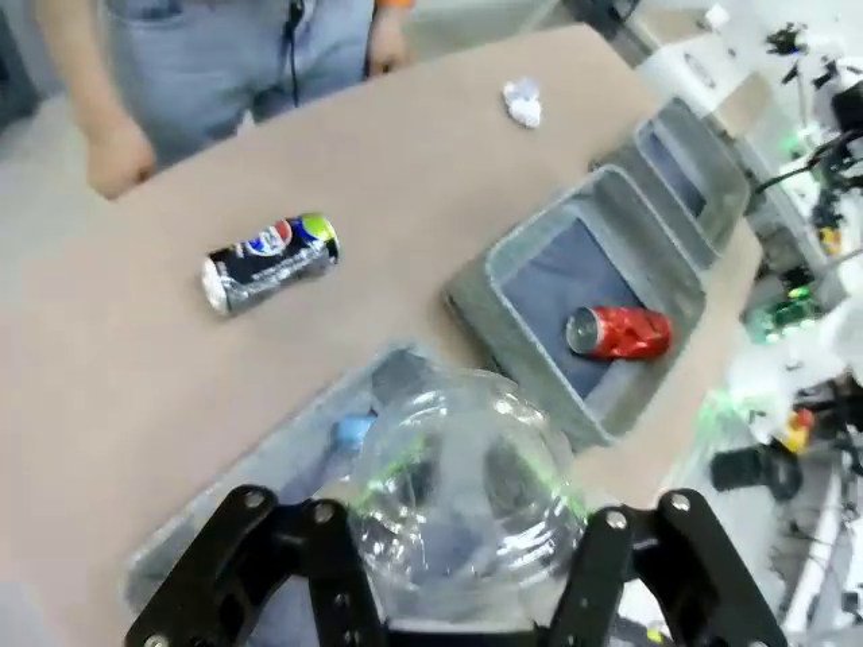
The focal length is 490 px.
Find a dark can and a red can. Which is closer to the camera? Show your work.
Dark can: pixel (244, 272), depth ≈ 40.5 cm
Red can: pixel (603, 333), depth ≈ 54.8 cm
Compare the depths: 40.5 < 54.8
Closer to the camera: dark can
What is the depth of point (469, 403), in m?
0.14
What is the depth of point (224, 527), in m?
0.10
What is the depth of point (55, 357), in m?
0.34
